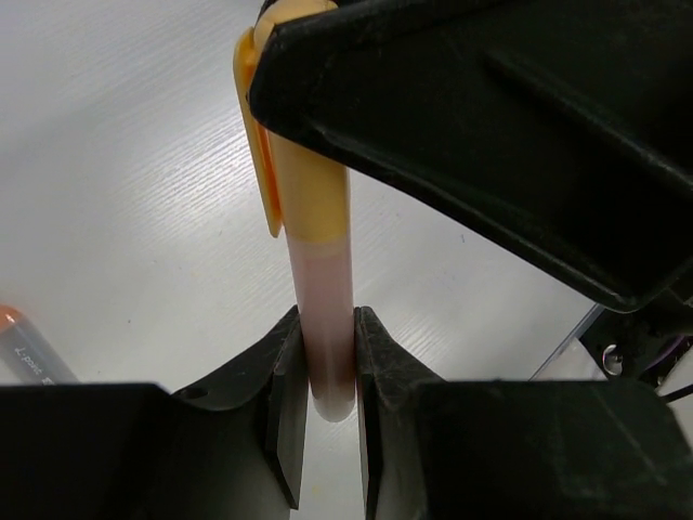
### What's the distance from my viewpoint to pixel (x=558, y=66)?
7.1 cm

### Let me check the distance from pixel (x=550, y=287) to pixel (x=558, y=66).
37.4 cm

### Can you tell how far pixel (x=257, y=252) is from the camera?
32.5 cm

### What is the depth value of pixel (x=78, y=294)?
28.5 cm

### What distance is pixel (x=147, y=296) from the camera at?
29.8 cm

### Checking: how far is pixel (x=570, y=360) from my camera right now?
40.4 cm

### From where the camera is, is pixel (x=550, y=287) the more distant one compared to pixel (x=93, y=41)?
Yep

